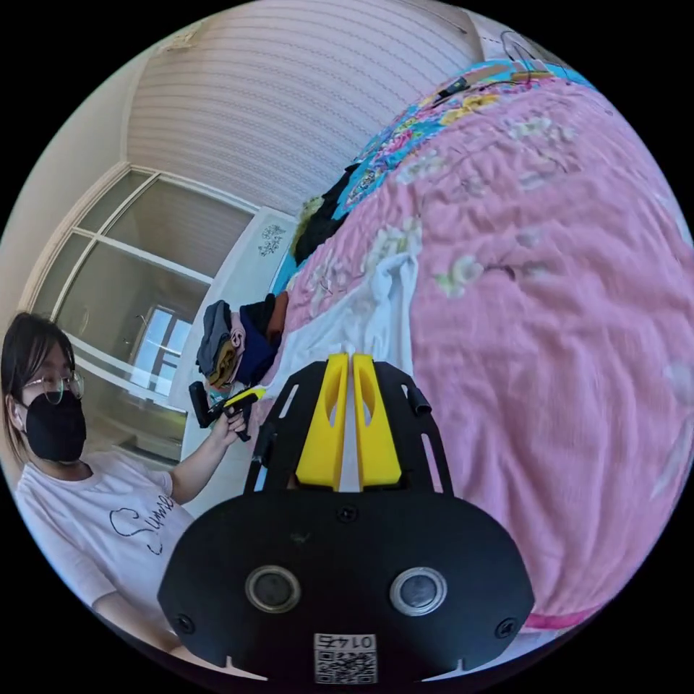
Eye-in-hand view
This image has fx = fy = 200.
[request] Give the depth of point (465, 301) relative to the camera. In cm, please. No need to be exact.
[reply] 15 centimeters
[request] Say the depth of point (398, 379). In cm, please. No need to be exact.
[reply] 10 centimeters
[request] Check if point (416, 194) is closer to camera than point (227, 300). Return a boolean.
[reply] true
[request] How far away from the viewer does point (460, 482) sit, in cm? No need to be exact.
[reply] 11 centimeters
[request] What is the depth value of point (259, 246), in cm? No need to be exact.
[reply] 133 centimeters
[request] What distance separates point (515, 295) from the camera, in cm? No need to be exact.
[reply] 11 centimeters
[request] Based on this photo, what's the distance between point (416, 194) and point (227, 300), in cm? No need to be exact.
[reply] 128 centimeters
[request] What is the true 3D distance from point (259, 246) to point (465, 301), in cm? No need to be exact.
[reply] 161 centimeters
